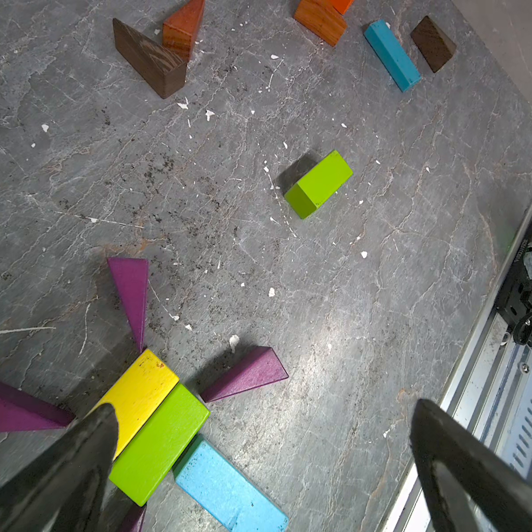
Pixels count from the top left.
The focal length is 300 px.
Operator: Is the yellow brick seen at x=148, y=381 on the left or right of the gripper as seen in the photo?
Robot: Left, as far as I can tell.
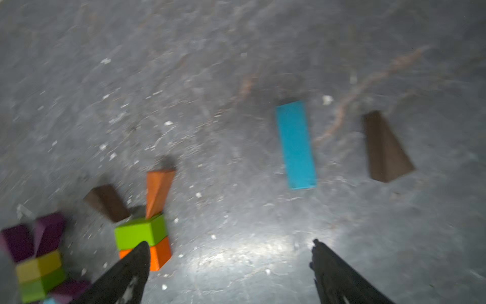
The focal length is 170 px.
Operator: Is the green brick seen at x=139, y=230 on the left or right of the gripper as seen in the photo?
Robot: Left, as far as I can tell.
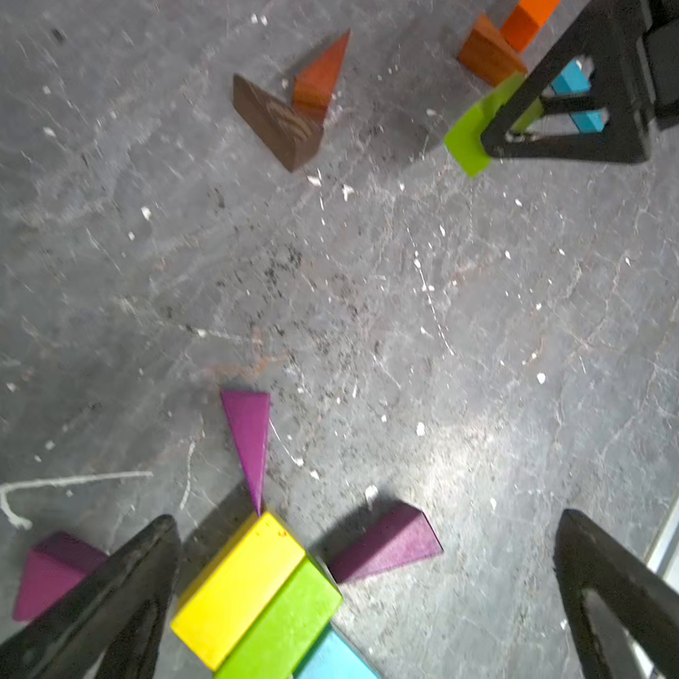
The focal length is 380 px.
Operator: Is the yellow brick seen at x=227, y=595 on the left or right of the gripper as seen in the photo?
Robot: Left, as far as I can tell.
